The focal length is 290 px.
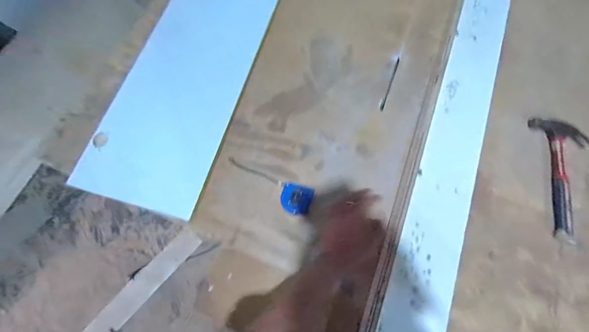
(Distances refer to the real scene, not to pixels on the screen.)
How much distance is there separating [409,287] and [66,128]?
83.8cm

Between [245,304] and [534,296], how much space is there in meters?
0.557

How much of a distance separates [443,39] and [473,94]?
184 mm

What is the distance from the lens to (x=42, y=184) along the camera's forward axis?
60.20 inches

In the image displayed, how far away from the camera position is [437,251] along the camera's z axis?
1.902 ft

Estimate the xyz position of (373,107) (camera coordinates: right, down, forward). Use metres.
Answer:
(0.196, -0.144, 0.719)

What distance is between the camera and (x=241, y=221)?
0.628m

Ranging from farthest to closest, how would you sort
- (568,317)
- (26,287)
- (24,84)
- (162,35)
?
(24,84) → (26,287) → (162,35) → (568,317)

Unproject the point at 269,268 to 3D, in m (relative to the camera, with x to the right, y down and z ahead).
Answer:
(-0.050, 0.207, 0.586)

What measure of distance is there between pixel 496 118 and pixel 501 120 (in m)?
0.013

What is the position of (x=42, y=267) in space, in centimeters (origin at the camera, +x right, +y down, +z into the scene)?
(-120.8, 48.7, 138.9)

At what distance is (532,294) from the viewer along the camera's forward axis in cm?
56.1

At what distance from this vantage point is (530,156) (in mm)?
646

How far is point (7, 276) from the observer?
1339mm

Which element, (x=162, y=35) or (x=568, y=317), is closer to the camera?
(x=568, y=317)

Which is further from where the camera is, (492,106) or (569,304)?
(492,106)

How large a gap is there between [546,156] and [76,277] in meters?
1.858

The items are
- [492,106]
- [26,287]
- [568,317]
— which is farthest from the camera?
[26,287]

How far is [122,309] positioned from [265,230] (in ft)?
3.743

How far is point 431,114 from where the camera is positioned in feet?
2.138

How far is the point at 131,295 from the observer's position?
1.347 m

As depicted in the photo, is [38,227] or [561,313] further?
[38,227]

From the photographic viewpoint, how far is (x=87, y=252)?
4.617 ft
